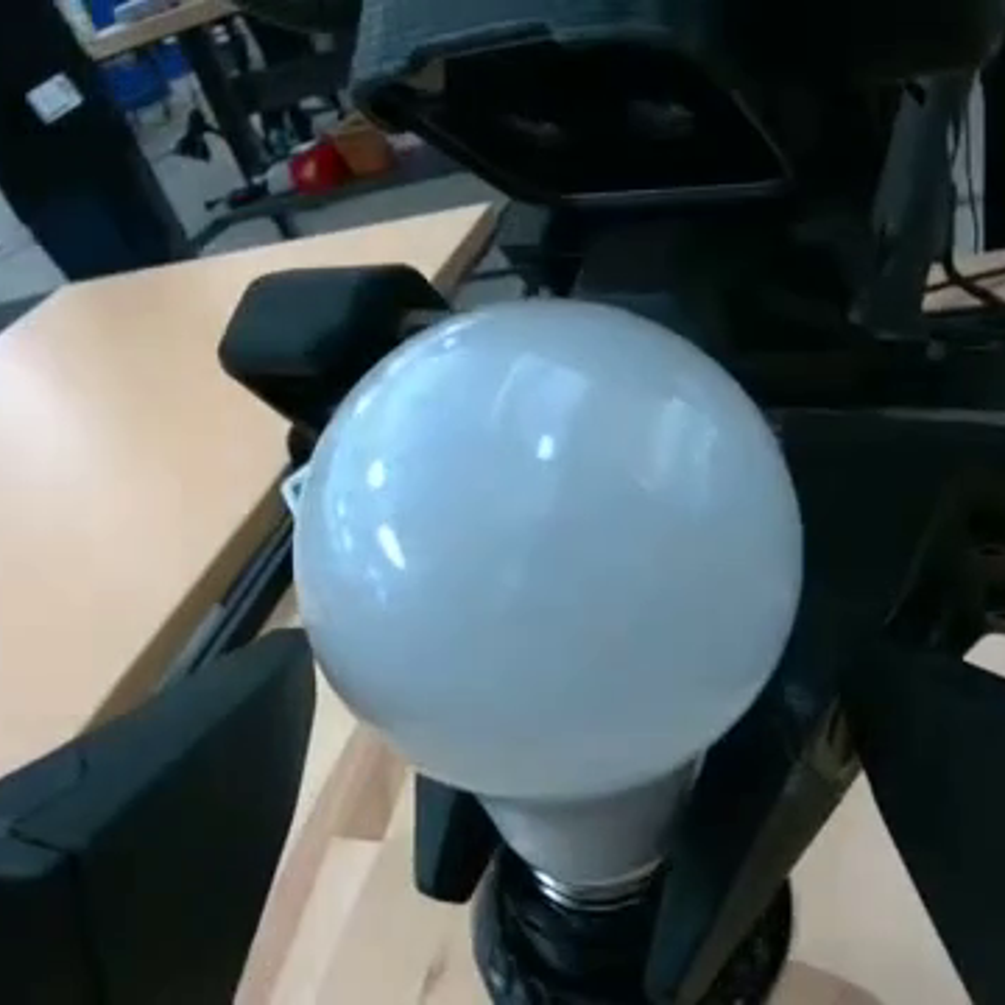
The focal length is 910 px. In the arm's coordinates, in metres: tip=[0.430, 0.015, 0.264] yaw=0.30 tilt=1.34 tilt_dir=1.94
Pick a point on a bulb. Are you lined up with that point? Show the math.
Bulb: at (554, 531)
Spot straight below the gripper: (585, 667)
Error right in the image: about 0.003 m
Error up in the image: about -0.013 m, after correcting for the viewing angle (in raw pixels, the point is above the landing spot)
Image right, in the arm's axes = (cos(yaw), sin(yaw)) = (cos(0.30), sin(0.30)) = (0.955, 0.296)
Image up, in the arm's axes = (-sin(yaw), cos(yaw)) = (-0.296, 0.955)
Move = error right * image right + error up * image up = 0.003 * (0.955, 0.296) + (-0.013) * (-0.296, 0.955) = (0.007, -0.012) m
Goal = tip + move = (0.430, 0.015) + (0.007, -0.012) = (0.437, 0.003) m
Length of the move = sqrt(0.007^2 + (-0.012)^2) = 0.014 m
Lined up (within 0.02 m)? 0.014 < 0.02, so yes
